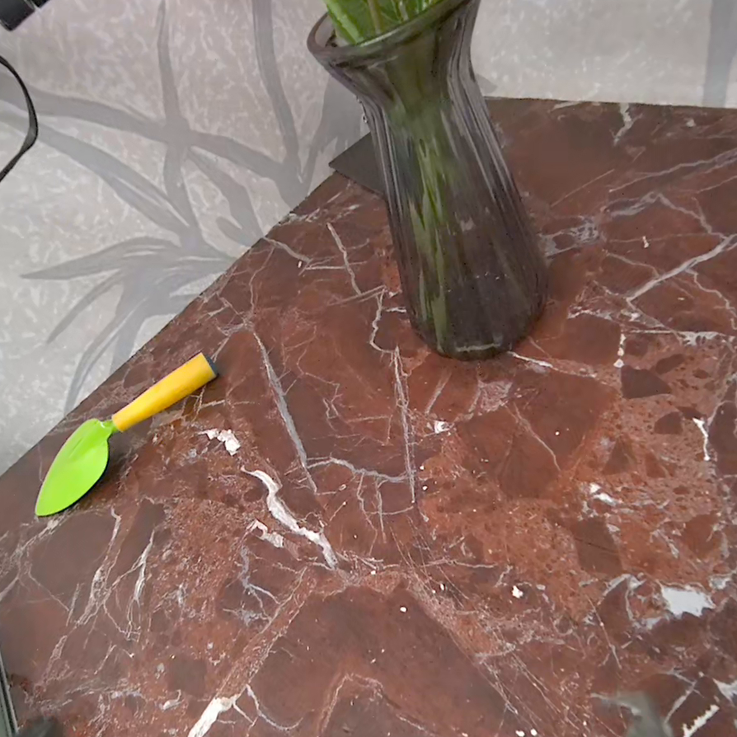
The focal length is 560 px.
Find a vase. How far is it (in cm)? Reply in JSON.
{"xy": [475, 277], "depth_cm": 36.3}
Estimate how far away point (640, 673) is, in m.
0.260
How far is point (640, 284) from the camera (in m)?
0.391
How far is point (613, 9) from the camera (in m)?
0.500
